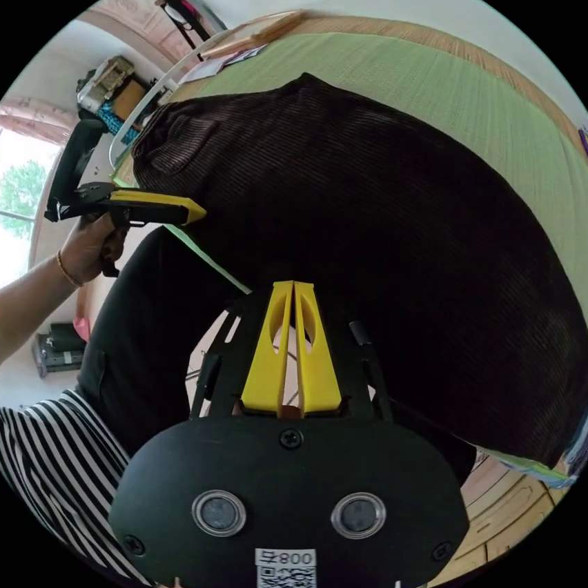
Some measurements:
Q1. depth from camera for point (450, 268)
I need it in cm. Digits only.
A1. 23.0

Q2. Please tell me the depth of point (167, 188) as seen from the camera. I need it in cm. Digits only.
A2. 39.0

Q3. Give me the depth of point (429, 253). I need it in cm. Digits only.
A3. 24.2

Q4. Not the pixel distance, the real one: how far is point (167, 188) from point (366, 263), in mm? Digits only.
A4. 495

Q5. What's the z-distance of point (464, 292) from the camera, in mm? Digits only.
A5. 209

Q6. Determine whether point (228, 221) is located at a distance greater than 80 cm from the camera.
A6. No

